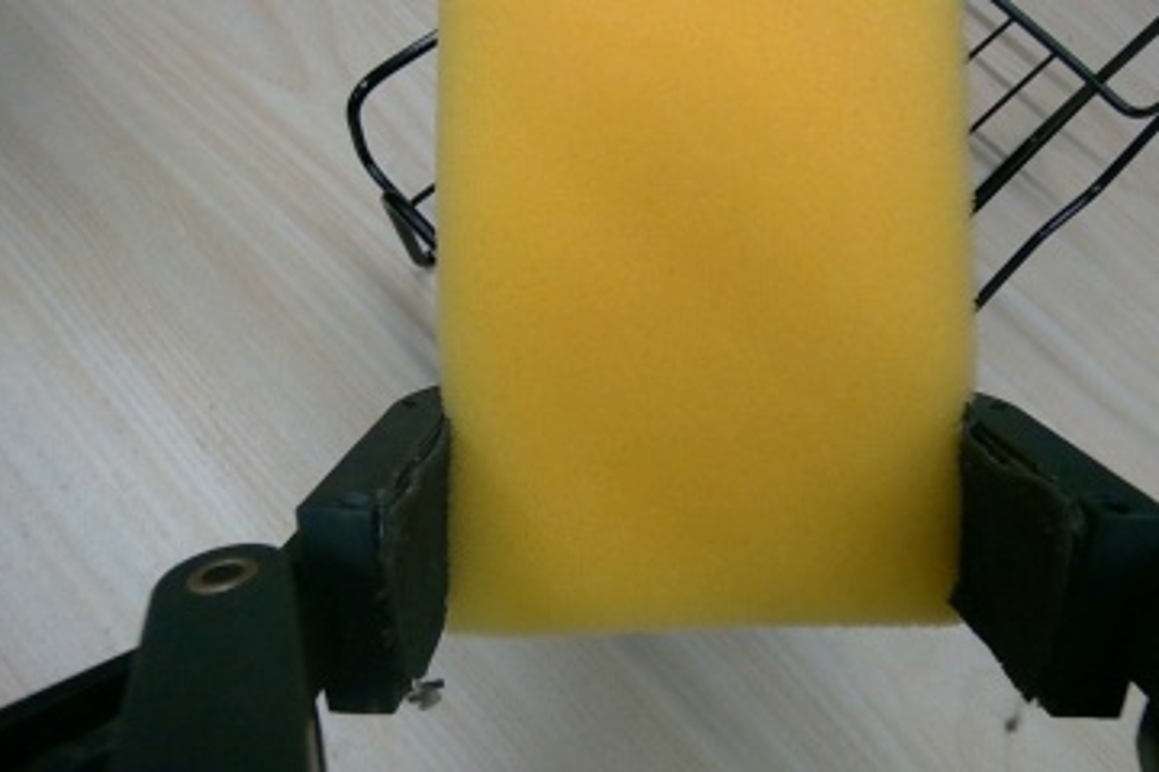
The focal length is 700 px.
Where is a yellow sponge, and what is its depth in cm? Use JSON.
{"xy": [706, 310], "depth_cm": 8.8}
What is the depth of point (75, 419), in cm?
19.5
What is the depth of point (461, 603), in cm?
9.1
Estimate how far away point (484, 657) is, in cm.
18.6
